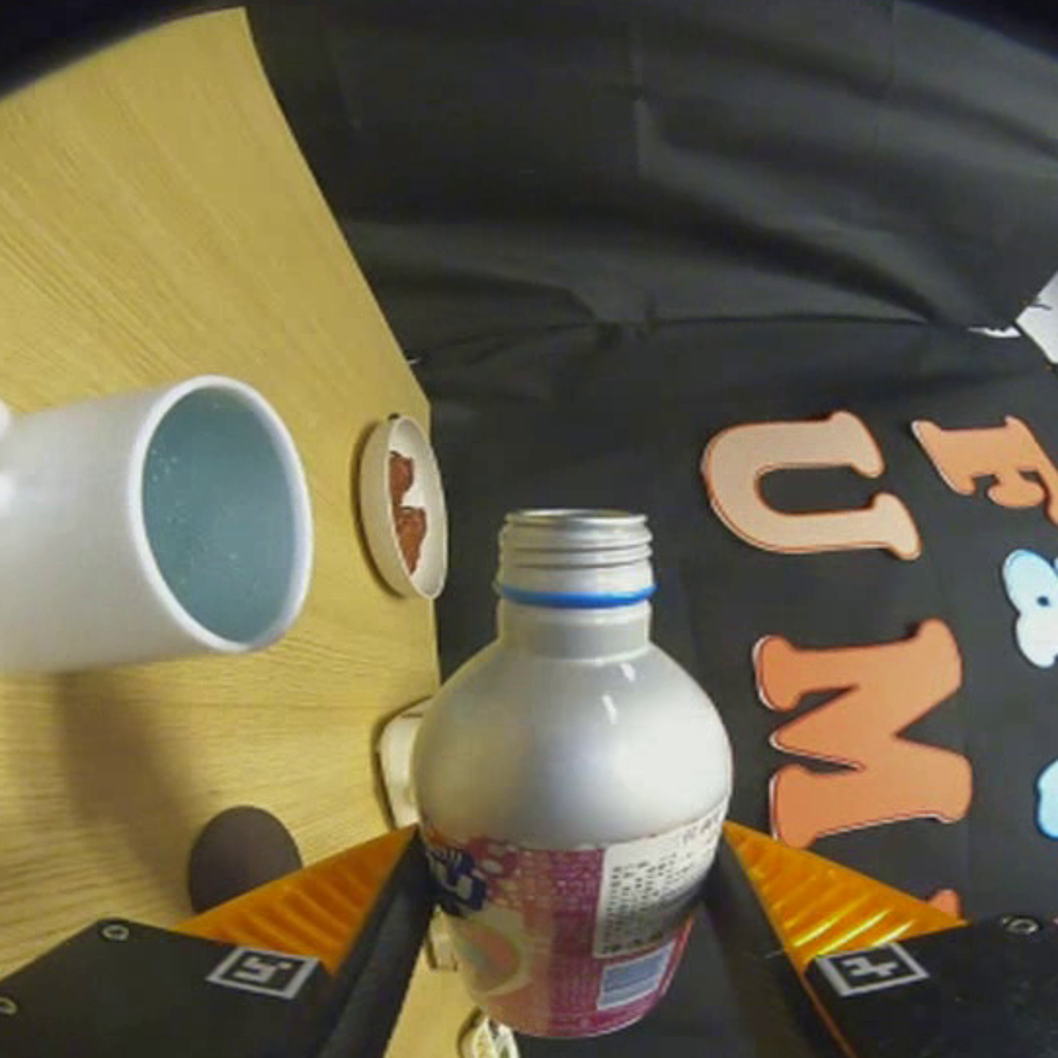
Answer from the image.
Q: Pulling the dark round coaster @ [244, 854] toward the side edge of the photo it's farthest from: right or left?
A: right
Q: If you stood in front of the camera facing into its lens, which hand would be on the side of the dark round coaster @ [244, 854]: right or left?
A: right
